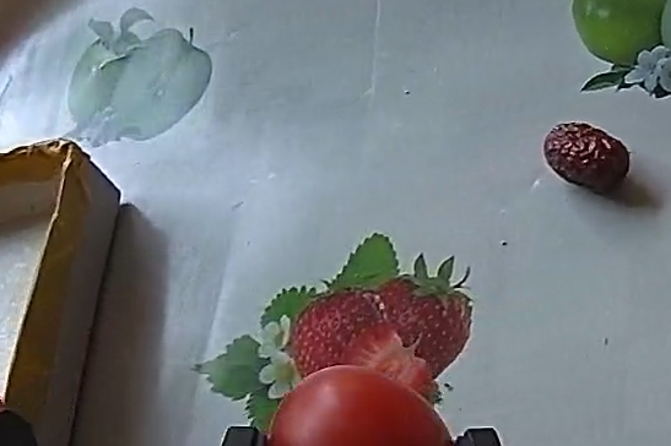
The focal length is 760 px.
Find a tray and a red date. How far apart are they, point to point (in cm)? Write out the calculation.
Tray: at (55, 271), depth ≈ 26.4 cm
Red date: at (585, 154), depth ≈ 23.3 cm
Offset in the image plane ≈ 18.8 cm
Depth offset = 26.4 − 23.3 = 3.1 cm
Distance = √(offset in the image plane² + depth offset²) = √(18.8² + 3.1²) = 19.1 cm
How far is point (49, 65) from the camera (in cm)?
38.3
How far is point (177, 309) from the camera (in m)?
0.28
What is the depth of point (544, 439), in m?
0.20
